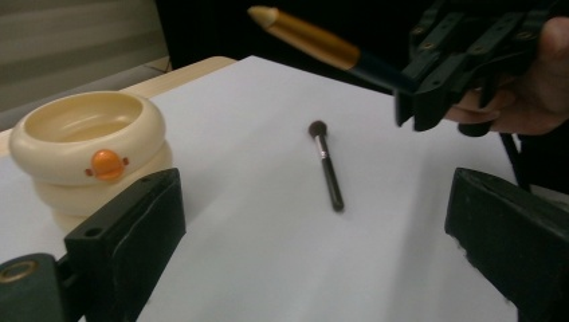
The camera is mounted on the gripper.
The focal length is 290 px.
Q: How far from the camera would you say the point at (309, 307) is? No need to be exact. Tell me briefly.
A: About 21cm.
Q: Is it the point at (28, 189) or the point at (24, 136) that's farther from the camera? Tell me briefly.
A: Looks like the point at (28, 189).
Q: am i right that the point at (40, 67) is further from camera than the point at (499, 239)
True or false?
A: True.
